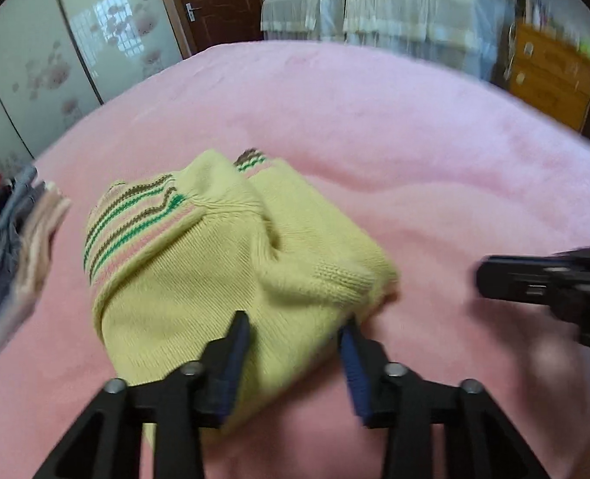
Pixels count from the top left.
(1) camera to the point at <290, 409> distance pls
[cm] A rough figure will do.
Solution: ~11 centimeters
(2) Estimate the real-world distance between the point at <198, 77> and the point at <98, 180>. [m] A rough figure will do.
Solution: ~0.40 meters
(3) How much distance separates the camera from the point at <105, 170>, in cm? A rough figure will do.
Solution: ~33 centimeters
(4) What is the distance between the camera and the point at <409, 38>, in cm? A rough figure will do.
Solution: ~79 centimeters
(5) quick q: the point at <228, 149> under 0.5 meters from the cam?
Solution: yep
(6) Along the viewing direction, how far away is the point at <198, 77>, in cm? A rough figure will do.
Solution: ~55 centimeters
